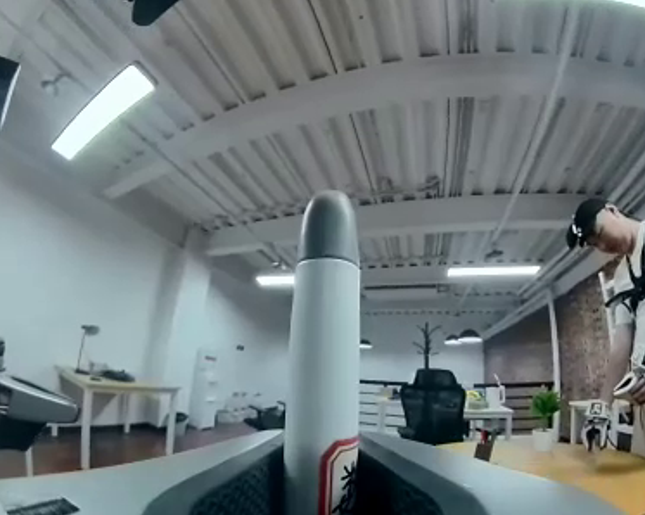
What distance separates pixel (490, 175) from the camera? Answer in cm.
approx. 266.5 cm
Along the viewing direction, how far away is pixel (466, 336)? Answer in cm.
approx. 546.1 cm
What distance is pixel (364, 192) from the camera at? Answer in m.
approx. 3.263 m
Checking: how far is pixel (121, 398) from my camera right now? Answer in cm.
approx. 278.6 cm
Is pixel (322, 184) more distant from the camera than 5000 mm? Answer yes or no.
no
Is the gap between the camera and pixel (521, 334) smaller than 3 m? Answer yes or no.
no
